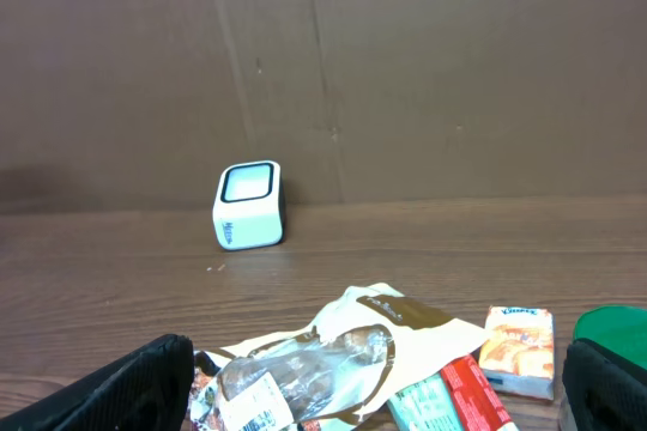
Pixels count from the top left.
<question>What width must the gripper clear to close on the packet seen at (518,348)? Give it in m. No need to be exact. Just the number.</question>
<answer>0.05</answer>
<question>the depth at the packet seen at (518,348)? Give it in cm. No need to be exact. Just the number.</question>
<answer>30</answer>
